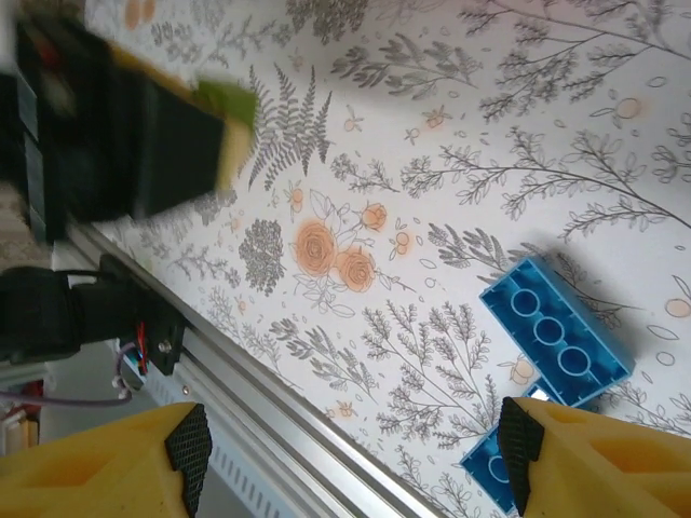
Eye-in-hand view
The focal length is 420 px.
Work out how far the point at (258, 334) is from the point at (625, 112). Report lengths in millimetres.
The distance is about 291 millimetres.
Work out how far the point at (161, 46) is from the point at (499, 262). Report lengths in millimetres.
The distance is about 415 millimetres.
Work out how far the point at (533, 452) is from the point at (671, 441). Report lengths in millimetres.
The distance is about 22 millimetres.
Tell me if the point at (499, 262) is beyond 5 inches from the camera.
yes
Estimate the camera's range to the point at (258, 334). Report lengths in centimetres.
Estimated at 35.5 centimetres.
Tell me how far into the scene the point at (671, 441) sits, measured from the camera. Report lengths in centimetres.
About 6.8 centimetres from the camera.
